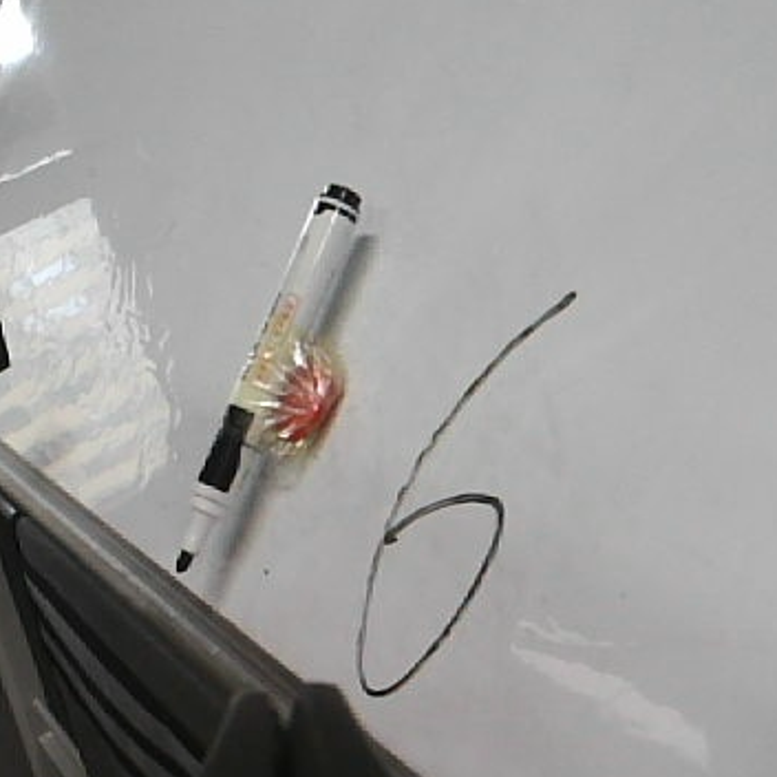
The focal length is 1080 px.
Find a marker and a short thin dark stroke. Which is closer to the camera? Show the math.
Marker: pixel (330, 235), depth ≈ 35.7 cm
Short thin dark stroke: pixel (491, 502), depth ≈ 29.3 cm
Compare the depths: 29.3 < 35.7
Closer to the camera: short thin dark stroke
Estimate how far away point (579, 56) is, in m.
0.326
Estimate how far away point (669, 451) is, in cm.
25.9
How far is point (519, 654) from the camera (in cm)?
27.0
